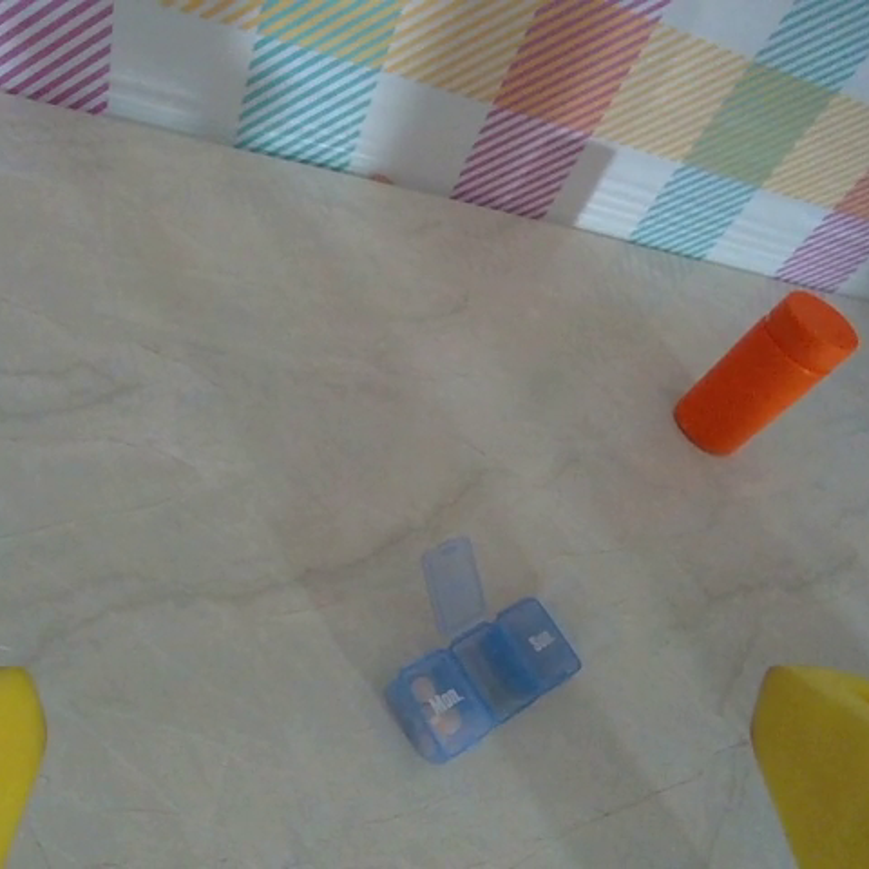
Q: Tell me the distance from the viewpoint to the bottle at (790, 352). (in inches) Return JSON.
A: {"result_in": 16.6}
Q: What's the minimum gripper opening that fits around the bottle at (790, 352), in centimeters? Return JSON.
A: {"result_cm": 5.1}
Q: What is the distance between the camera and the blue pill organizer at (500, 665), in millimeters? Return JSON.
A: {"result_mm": 313}
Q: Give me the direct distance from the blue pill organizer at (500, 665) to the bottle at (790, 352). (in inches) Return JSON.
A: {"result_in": 10.5}
